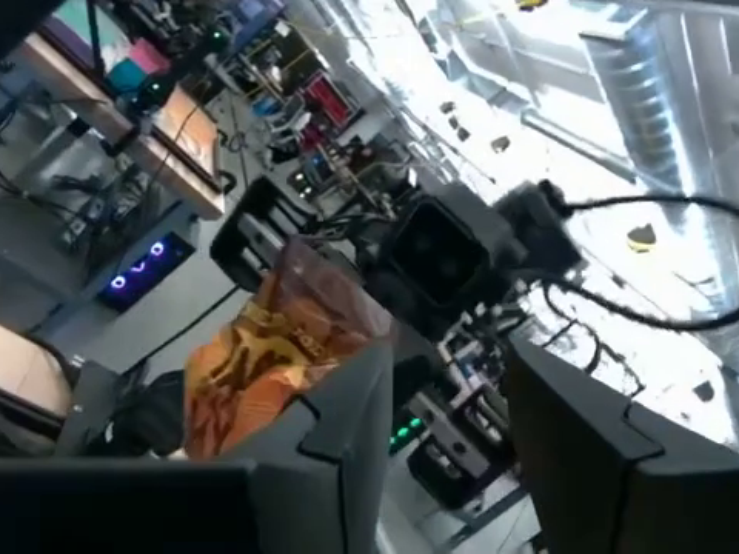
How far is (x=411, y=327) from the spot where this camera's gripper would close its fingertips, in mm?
138

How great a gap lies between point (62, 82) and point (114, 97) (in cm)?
17.5

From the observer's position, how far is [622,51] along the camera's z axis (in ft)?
10.360

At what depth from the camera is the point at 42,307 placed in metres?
1.885

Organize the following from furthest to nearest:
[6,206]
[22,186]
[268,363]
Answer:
[22,186] → [6,206] → [268,363]

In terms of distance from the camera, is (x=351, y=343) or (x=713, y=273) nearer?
(x=351, y=343)

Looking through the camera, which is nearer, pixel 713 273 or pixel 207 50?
pixel 207 50

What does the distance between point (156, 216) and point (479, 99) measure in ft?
12.091

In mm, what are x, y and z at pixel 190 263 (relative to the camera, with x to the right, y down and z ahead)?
(-1110, -82, 3207)

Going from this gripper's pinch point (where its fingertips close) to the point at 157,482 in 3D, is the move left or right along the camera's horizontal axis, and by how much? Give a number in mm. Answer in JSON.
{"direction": "left", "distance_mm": 33}

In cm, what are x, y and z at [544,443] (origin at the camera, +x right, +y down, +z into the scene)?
(2.9, 2.8, 8.2)

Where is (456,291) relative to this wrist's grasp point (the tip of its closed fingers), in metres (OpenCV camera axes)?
(0.024, -0.011, 0.136)

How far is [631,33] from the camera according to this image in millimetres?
2997

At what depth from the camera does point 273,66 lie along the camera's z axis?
464.0cm

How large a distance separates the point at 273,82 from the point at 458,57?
6.112ft

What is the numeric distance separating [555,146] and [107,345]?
12.996 feet

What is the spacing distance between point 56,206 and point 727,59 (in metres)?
3.481

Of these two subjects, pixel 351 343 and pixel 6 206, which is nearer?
pixel 351 343

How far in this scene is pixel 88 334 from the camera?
208.0 centimetres

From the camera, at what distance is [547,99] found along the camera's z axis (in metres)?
4.495

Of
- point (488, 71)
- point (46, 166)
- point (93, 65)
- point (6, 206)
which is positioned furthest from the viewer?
point (488, 71)

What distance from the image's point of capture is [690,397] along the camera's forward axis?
12.740 feet

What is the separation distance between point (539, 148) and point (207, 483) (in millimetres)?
5047

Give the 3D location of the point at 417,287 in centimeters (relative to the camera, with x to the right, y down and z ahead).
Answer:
(2.5, 0.5, 24.9)

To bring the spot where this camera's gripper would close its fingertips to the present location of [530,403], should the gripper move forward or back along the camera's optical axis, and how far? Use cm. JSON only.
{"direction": "back", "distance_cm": 2.0}

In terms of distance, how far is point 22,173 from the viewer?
2.201 m

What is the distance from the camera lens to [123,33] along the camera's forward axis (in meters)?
2.076
